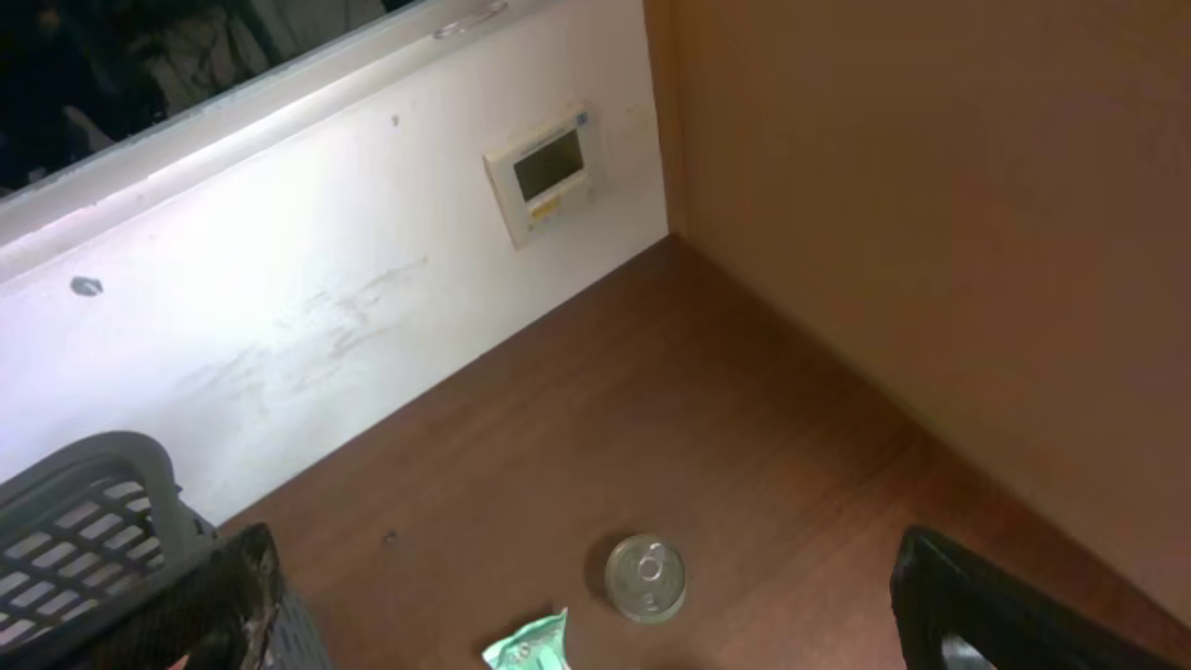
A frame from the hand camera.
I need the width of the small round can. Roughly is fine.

0.07 m wide.

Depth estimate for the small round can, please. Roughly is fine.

Looks like 0.56 m.

